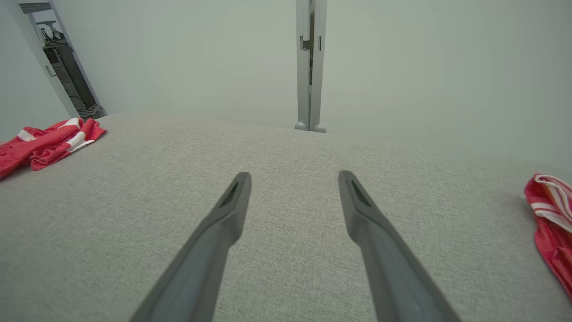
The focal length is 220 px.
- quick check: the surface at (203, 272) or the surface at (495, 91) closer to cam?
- the surface at (203, 272)
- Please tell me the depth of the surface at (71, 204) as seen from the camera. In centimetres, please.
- about 27.8 centimeters
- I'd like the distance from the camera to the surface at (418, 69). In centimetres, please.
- about 56.8 centimeters
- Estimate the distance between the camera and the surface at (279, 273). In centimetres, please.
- about 19.6 centimeters
